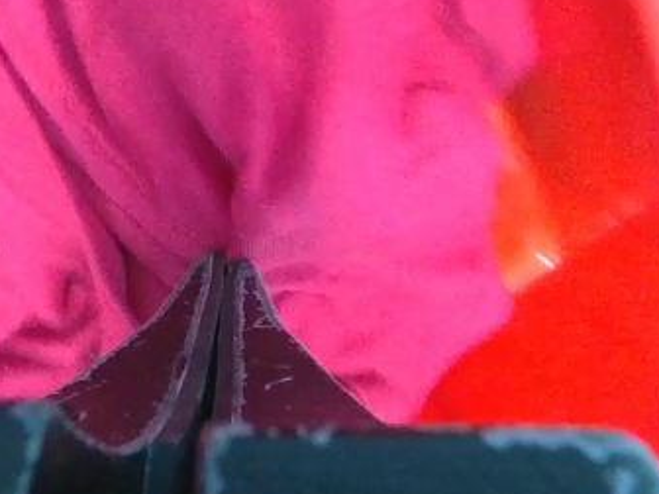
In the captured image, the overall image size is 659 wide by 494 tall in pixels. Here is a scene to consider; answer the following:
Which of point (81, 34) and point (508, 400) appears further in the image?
point (508, 400)

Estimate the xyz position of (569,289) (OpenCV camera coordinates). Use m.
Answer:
(0.071, 0.012, 0.237)

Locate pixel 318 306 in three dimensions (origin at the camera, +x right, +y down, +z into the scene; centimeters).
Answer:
(-0.3, 1.4, 18.5)

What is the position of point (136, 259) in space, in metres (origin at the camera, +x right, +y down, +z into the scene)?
(-0.043, 0.003, 0.169)

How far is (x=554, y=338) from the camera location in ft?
0.753

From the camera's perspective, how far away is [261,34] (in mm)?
156

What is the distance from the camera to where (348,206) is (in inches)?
6.73

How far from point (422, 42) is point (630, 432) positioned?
11.3cm

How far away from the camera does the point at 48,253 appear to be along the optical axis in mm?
160

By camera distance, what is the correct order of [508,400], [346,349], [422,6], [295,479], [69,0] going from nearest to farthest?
1. [295,479]
2. [69,0]
3. [422,6]
4. [346,349]
5. [508,400]

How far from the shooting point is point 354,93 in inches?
6.42

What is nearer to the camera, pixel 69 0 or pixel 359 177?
pixel 69 0

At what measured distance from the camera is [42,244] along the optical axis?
159 millimetres

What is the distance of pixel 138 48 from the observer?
0.504 ft

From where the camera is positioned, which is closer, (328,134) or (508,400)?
(328,134)

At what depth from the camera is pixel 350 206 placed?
17.1cm

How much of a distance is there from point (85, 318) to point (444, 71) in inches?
3.89

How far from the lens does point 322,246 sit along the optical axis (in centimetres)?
17.4

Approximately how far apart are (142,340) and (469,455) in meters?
0.073

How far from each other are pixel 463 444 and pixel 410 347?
17.2cm

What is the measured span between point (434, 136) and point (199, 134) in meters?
0.055

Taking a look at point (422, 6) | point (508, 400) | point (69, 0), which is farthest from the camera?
point (508, 400)
